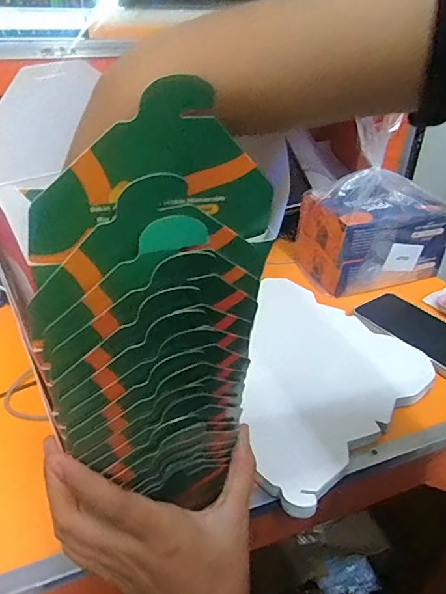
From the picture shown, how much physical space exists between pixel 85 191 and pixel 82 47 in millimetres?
409

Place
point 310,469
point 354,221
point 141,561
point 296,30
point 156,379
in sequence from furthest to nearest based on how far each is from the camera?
1. point 354,221
2. point 310,469
3. point 141,561
4. point 156,379
5. point 296,30

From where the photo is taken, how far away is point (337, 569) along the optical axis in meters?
0.901

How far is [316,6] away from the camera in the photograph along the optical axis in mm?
161

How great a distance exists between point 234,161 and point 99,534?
202 mm

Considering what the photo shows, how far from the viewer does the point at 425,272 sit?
652mm

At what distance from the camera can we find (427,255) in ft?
2.128

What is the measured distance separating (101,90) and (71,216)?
53mm

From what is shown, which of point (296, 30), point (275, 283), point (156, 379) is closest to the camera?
point (296, 30)

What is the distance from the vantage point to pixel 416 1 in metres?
0.137

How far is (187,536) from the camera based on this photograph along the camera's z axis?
0.245 meters

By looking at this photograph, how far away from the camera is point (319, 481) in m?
0.375

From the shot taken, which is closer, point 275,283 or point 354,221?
point 354,221

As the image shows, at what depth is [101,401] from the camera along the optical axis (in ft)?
0.640

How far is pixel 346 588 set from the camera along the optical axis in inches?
35.37

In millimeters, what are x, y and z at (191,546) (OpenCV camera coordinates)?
(-17, 132, 243)

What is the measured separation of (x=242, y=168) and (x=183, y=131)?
0.096 feet

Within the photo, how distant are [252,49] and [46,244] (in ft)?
0.373

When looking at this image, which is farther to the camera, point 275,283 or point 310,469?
point 275,283

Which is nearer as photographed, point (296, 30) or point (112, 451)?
point (296, 30)

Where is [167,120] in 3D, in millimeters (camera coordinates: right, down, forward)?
(-19, -59, 144)

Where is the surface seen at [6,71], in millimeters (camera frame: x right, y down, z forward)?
(-232, -241, 456)

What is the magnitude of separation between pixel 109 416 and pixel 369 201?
0.530m
